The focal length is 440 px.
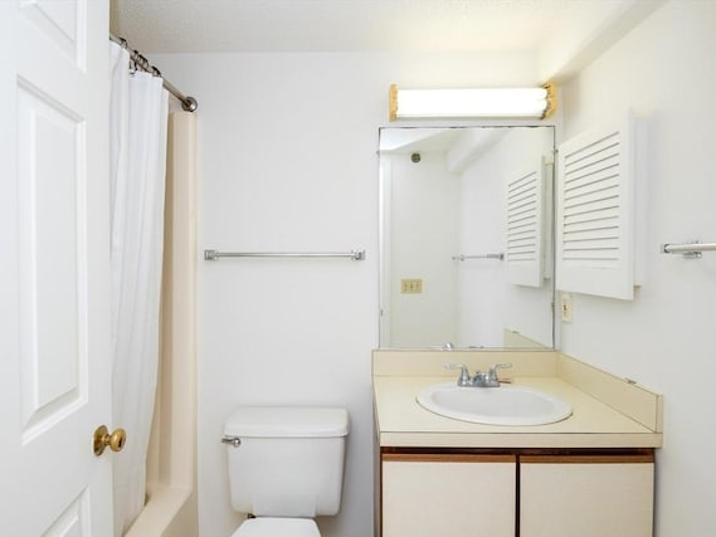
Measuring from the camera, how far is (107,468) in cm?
101

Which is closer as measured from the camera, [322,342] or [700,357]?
[700,357]

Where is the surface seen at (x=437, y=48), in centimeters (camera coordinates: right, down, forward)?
(33, -93, 186)

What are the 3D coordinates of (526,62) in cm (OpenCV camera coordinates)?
(72, -89, 191)

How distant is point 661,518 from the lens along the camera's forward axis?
1.31 m

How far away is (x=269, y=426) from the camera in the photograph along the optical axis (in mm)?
1685

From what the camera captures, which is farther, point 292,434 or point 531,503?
point 292,434

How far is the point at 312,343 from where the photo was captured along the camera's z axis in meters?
1.92

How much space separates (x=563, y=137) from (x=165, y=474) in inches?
88.0

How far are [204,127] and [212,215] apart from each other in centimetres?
38

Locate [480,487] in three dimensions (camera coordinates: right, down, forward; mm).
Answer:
(363, 656, 1323)

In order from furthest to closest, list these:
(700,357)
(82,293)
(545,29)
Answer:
(545,29) → (700,357) → (82,293)

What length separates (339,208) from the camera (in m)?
1.92

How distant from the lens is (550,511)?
1327 mm

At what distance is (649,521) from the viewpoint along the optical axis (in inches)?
52.1

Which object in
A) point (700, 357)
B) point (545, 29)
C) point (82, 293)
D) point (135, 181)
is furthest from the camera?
point (545, 29)

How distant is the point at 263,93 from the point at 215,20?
34cm

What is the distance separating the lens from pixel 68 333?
0.85 m

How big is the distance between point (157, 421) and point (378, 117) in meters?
1.60

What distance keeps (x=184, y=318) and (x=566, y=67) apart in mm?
1825

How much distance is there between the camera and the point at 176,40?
5.78 ft

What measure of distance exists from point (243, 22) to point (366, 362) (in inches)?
57.5

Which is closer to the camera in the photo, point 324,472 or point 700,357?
point 700,357
